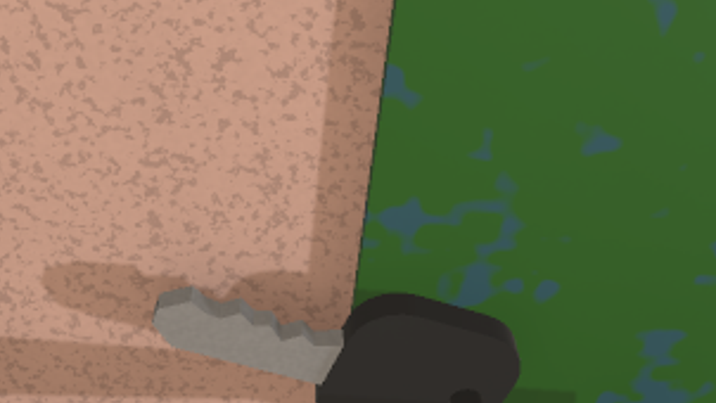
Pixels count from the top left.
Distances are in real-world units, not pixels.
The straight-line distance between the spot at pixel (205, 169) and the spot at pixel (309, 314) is 1 inch.
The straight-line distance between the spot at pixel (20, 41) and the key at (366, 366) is 2 inches.
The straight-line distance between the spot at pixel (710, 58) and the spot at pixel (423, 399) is 2 inches.
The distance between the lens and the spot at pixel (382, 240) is 4 inches.
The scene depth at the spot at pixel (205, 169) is 4 inches.
